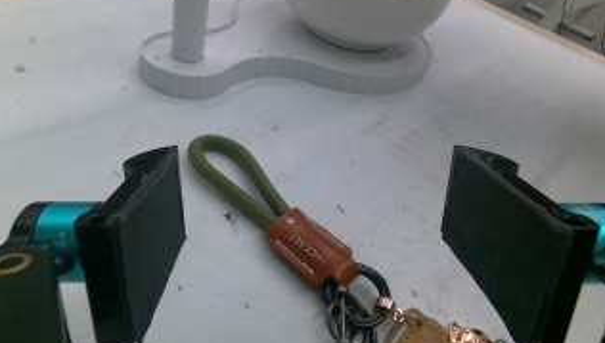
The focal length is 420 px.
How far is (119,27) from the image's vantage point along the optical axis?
0.948 ft

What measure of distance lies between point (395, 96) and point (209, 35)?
0.142 meters

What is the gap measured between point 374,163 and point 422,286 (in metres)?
0.081

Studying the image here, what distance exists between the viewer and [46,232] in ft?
0.244

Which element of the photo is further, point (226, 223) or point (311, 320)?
point (226, 223)

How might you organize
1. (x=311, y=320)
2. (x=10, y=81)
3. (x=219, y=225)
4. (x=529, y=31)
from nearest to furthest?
(x=311, y=320) < (x=219, y=225) < (x=10, y=81) < (x=529, y=31)

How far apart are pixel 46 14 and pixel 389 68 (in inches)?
9.82

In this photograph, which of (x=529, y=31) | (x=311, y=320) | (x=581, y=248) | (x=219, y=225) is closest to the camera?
(x=581, y=248)

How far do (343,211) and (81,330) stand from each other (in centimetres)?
12.7

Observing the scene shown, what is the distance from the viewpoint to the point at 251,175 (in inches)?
8.13

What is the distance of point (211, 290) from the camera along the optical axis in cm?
16.2

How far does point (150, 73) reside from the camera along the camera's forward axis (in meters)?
0.244

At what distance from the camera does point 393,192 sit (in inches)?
9.16

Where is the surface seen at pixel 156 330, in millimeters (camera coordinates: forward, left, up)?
(145, 52, -57)

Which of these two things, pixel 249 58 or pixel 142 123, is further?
pixel 249 58

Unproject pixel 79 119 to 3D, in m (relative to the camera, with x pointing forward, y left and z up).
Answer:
(0.213, 0.118, 0.027)

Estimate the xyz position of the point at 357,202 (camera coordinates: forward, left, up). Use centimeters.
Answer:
(22.0, -2.8, -1.6)

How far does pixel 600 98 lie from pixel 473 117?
18.0 centimetres

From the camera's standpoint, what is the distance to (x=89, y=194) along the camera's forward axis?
180mm

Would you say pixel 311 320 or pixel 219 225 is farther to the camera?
pixel 219 225

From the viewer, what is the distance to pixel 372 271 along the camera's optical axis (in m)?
0.178

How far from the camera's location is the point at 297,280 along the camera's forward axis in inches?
6.92

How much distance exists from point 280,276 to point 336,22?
19.1 centimetres
